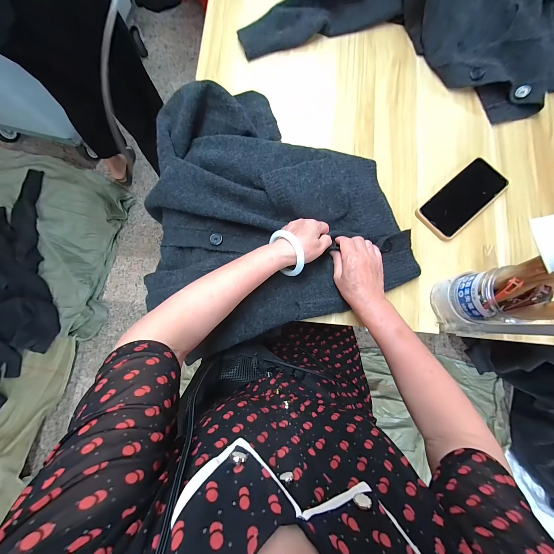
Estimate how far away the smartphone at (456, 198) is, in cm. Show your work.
Edges: (429, 228), (495, 169)
Real size across the view ≈ 15.7 cm
Size in the image = √((495 − 429)² + (228 − 169)²) = 89 px
Focal length ≈ 240 px
Distance from the camera = focal length × real size / size in the image = 240 × 15.7 / 89 = 42.3 cm
